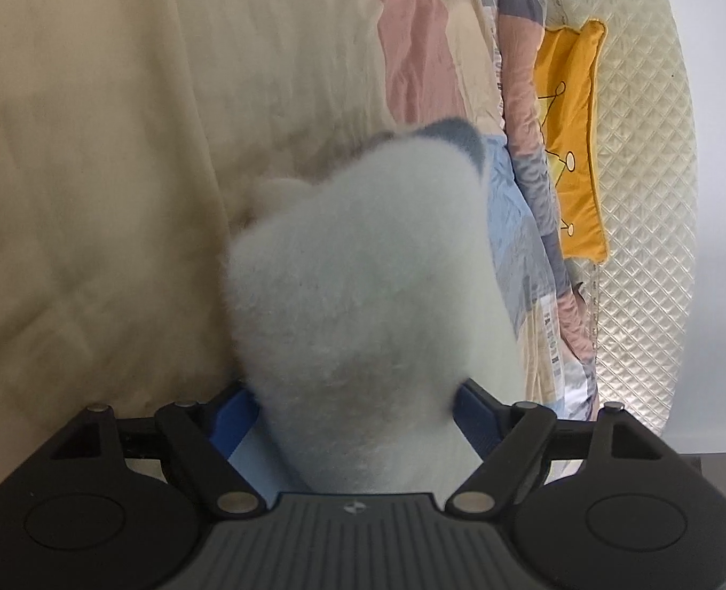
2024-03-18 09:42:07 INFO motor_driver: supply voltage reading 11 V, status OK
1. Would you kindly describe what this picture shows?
A black gripper with blue inner pads is positioned at a fluffy white object on a bed with multicoloured bedding, with a yellow-orange cushion and a pale quilted headboard beyond.
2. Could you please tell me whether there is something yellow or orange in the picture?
Yes, there is a yellow-orange cushion in the picture.
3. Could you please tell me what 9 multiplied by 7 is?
9 multiplied by 7 is 63.
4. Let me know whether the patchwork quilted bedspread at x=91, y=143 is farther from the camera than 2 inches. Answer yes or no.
Yes.
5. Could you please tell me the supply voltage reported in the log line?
11 V
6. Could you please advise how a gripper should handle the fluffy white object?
Grip it gently around its soft sides and lift slowly, so that the fluffy fabric isn't pulled or snagged.
